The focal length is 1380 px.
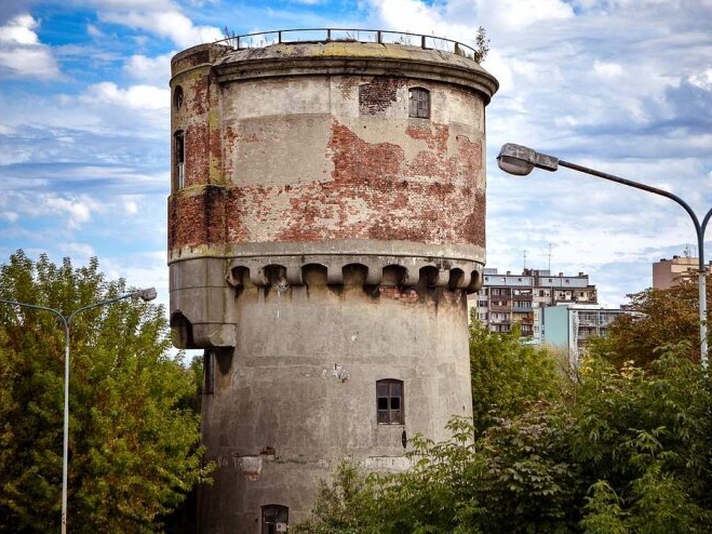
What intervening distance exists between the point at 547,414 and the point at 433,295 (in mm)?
12452

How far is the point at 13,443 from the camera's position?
3706cm

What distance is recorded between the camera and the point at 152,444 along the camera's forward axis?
37.7m

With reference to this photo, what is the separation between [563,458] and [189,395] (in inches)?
915

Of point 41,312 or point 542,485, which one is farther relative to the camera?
point 41,312

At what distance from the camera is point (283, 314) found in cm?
3772

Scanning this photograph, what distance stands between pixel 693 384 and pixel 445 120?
1705 centimetres

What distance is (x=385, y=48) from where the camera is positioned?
3792cm

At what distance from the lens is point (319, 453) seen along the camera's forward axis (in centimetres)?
3688

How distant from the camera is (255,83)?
1502 inches

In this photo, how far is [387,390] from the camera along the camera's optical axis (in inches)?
1477

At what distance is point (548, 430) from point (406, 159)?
45.2 ft

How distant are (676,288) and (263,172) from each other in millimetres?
27562

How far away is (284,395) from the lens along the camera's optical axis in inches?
1474

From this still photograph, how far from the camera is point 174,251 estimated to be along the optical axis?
39548 mm

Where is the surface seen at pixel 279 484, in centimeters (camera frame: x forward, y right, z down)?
(3720, -207, 588)

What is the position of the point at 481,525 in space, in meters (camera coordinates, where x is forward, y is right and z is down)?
(25.10, 2.29, 4.72)

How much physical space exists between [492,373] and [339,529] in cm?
2313

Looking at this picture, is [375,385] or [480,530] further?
[375,385]

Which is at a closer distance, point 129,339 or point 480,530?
point 480,530

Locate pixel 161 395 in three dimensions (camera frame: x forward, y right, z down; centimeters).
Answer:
(3995, -563, 371)
